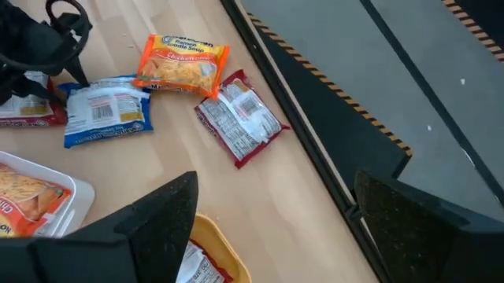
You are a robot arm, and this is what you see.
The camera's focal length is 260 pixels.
Question: If the orange packet @ 183,62 were nudged slightly to the right from the camera's view, would the orange packet @ 183,62 and the blue packet @ 107,105 end up closer together or further apart?
Answer: Further apart

Question: Suppose the blue packet @ 107,105 stays put and the orange packet @ 183,62 is blown toward it. Would the orange packet @ 183,62 drift to the right in the photo?
Answer: No

Question: Suppose the photo is turned upside down. Does the blue packet @ 107,105 end up nearer the top than the orange packet @ 183,62?
Answer: Yes

